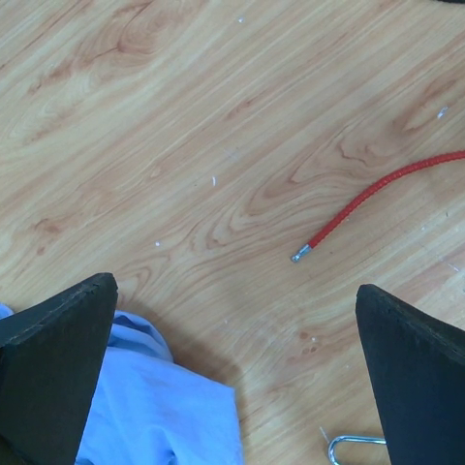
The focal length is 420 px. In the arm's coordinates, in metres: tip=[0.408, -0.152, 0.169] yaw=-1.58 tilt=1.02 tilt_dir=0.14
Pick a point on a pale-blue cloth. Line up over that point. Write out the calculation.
Pale-blue cloth: pixel (162, 420)
Spot straight below the gripper: (288, 291)
Error right in the image ≈ -0.065 m
Error up in the image ≈ -0.077 m
Image right, in the arm's axes = (cos(yaw), sin(yaw)) = (cos(-1.58), sin(-1.58)) = (-0.009, -1.000)
Image up, in the arm's axes = (-sin(yaw), cos(yaw)) = (1.000, -0.009)
Move = error right · image right + error up · image up = -0.065 · (-0.009, -1.000) + (-0.077) · (1.000, -0.009) = (-0.076, 0.066) m
Target = tip + move = (0.408, -0.152) + (-0.076, 0.066) = (0.332, -0.086) m
Length of the move = √((-0.076)² + 0.066²) = 0.101 m
Lined up before the move (within 0.02 m)? 0.101 ≥ 0.02, so no
